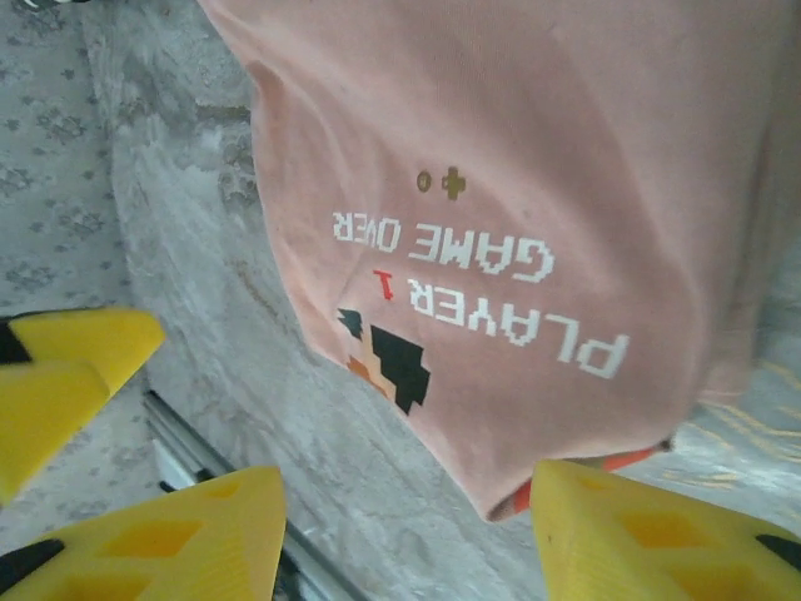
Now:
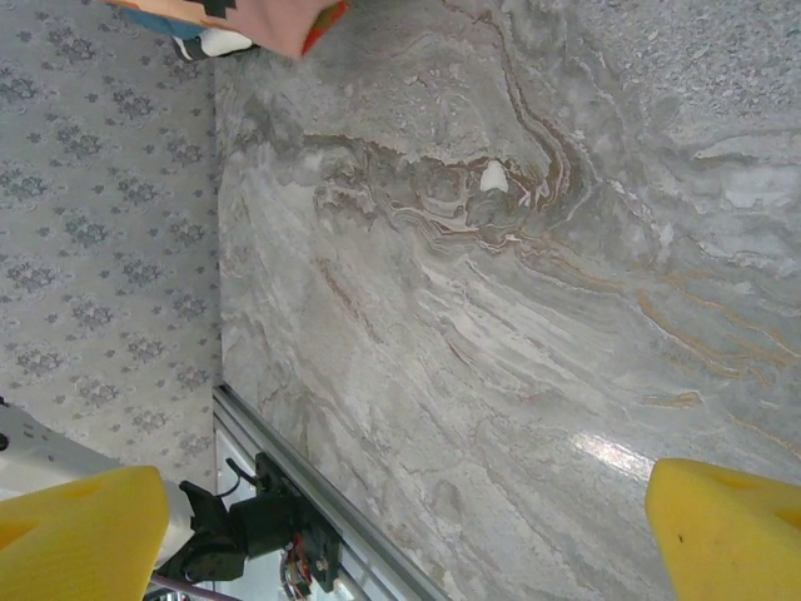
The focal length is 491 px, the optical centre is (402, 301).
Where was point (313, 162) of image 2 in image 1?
[212, 140]
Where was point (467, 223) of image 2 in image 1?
hidden
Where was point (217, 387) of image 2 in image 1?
[146, 393]
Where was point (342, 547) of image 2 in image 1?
[300, 579]
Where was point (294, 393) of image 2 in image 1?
[228, 411]
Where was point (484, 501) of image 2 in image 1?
[458, 559]
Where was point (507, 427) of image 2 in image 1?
hidden
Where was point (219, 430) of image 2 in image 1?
[155, 439]
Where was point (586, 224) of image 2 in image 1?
hidden
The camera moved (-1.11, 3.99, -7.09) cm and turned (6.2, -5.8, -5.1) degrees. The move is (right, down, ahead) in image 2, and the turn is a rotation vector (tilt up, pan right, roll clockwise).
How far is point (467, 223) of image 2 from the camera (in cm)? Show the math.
Match in image 1: hidden, so can't triangulate
Estimated depth: about 30.1 cm
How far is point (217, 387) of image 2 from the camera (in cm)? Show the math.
Match in image 1: (146, 393)
Lens distortion: small
Without the rotation = (146, 393) rotated by (-6.2, 5.8, 5.1) degrees = (192, 423)
Parallax in y = 423 - 387 = 36 px
Pixels from centre = 423 - 301 = 122 px
Depth = (focal length * move down - pixels from centre * move ahead) / parallax = (491 * 3.99 - 122 * (-7.09)) / 36 = (1959.09 - (-864.98)) / 36 = 2824.07 / 36 = 78.4 cm
